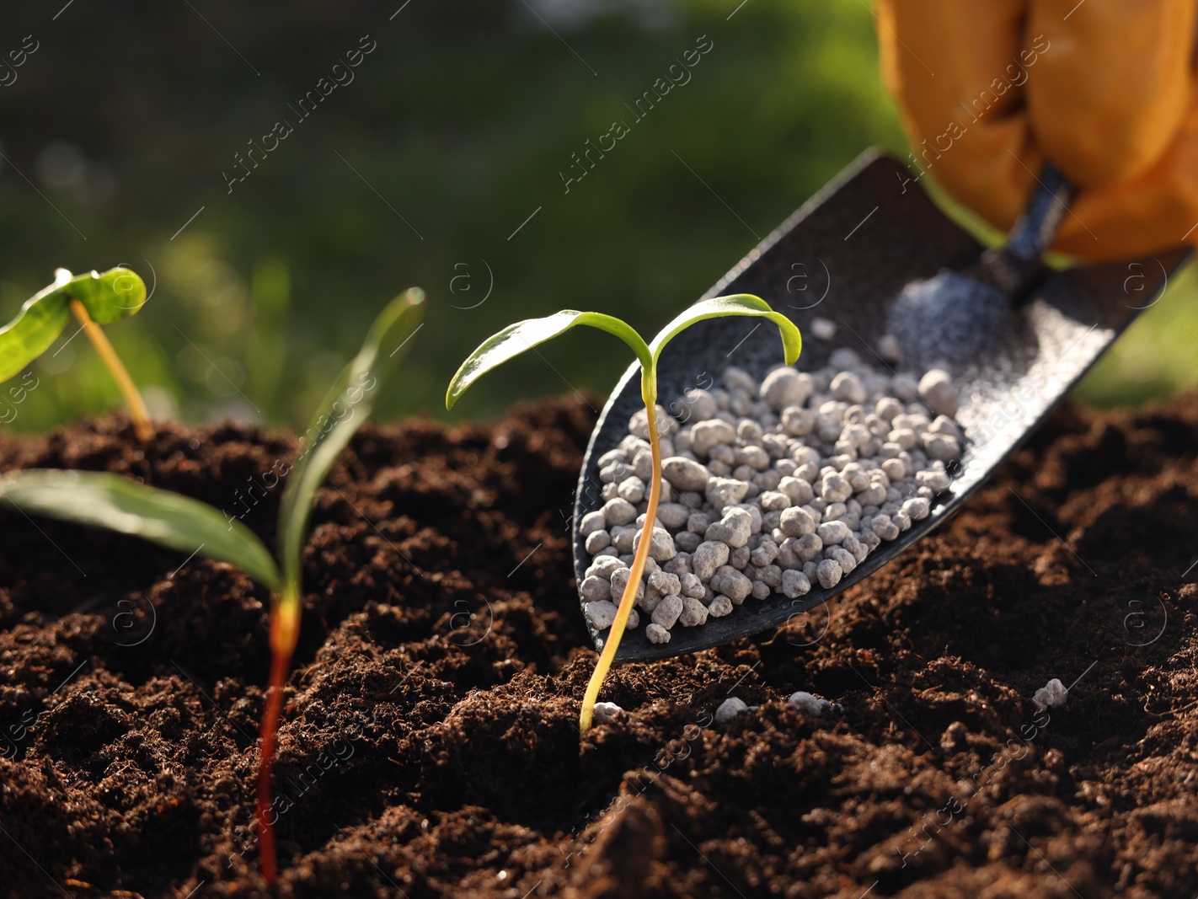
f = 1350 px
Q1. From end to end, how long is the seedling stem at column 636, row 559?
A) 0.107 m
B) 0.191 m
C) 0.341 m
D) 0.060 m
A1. D)

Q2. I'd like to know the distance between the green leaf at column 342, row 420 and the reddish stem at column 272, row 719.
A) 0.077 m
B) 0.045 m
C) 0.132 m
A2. B)

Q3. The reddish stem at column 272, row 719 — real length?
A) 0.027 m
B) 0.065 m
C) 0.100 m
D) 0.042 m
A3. D)

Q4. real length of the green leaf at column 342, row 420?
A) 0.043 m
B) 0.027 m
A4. A)

